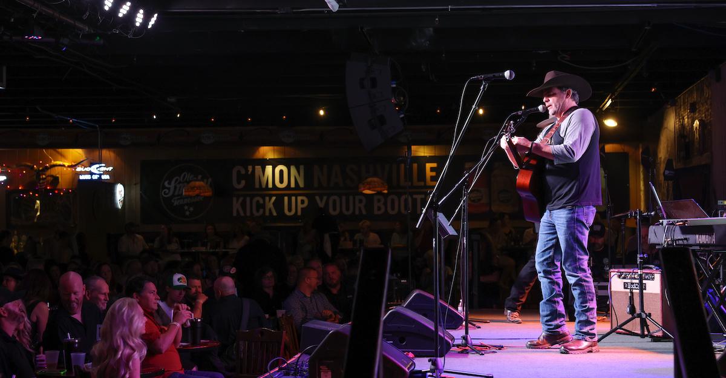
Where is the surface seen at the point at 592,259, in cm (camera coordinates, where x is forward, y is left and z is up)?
(939, -301, -92)

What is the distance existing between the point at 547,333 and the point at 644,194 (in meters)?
13.1

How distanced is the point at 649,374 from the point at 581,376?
0.42 metres

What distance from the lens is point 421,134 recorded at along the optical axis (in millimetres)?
16875

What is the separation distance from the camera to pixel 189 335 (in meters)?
5.78

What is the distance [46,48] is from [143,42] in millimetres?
1300

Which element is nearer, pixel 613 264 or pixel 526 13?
pixel 526 13

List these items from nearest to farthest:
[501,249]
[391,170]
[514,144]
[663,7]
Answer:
[514,144] < [663,7] < [501,249] < [391,170]

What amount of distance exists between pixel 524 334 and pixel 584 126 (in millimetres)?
2163

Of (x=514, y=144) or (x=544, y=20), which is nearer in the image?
(x=514, y=144)

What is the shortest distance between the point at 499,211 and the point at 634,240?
6.76 m

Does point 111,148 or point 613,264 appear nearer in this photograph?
point 613,264

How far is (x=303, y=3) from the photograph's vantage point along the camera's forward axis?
26.0 feet

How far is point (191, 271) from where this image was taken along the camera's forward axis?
877 centimetres

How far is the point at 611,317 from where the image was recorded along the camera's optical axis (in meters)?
6.10

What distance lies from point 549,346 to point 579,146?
4.18ft

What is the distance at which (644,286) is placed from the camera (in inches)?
231

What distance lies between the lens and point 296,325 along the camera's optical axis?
720cm

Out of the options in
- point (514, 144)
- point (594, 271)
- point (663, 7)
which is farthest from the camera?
point (594, 271)

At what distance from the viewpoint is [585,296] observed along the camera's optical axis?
4281 millimetres

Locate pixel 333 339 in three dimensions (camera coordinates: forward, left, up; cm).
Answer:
(330, 14, -69)

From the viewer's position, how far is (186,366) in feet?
18.8

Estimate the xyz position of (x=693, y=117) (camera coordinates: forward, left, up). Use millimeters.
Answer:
(11984, -5531, 1199)
